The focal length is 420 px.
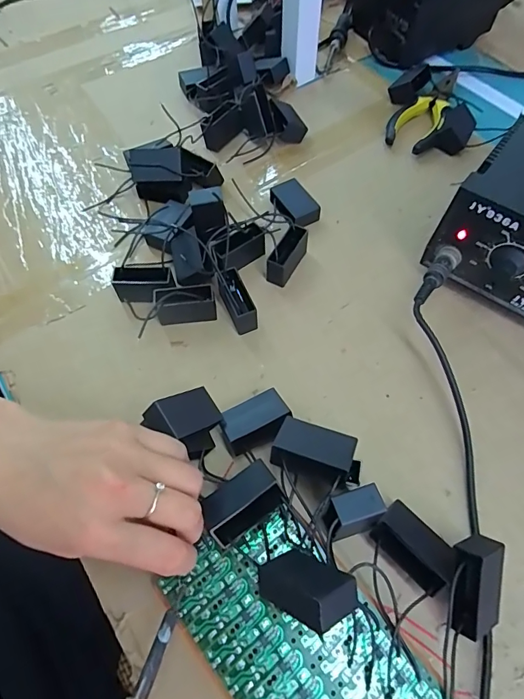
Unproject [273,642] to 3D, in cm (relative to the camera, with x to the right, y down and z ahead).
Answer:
(0.7, 16.8, 24.1)

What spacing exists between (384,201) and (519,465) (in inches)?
10.70

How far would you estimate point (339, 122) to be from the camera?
0.48 metres

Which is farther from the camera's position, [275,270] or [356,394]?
[275,270]

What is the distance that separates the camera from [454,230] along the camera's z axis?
33.3 centimetres

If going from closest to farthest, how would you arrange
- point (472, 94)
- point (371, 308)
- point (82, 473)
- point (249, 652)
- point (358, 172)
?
point (82, 473)
point (249, 652)
point (371, 308)
point (358, 172)
point (472, 94)

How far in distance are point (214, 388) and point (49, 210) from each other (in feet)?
0.85

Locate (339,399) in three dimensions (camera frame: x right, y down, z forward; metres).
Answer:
(0.060, 0.039, 0.327)

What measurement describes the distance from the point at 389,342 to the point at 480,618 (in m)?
0.19

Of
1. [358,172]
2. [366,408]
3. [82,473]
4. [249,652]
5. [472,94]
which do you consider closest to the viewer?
[82,473]

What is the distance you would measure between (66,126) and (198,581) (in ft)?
1.65

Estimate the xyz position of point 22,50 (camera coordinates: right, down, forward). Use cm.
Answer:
(-31.6, -39.3, 55.4)

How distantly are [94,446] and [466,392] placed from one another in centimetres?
26.8

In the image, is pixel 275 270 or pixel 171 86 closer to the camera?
pixel 275 270

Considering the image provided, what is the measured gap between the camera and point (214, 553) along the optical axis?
0.870ft

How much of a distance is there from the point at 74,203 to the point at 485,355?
409mm

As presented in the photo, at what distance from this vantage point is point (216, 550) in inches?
10.48

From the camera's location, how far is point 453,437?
30.9cm

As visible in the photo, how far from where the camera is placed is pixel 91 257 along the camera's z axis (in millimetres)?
394

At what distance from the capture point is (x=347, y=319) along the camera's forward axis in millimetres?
361

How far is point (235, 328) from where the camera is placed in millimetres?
356

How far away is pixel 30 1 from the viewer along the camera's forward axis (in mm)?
628
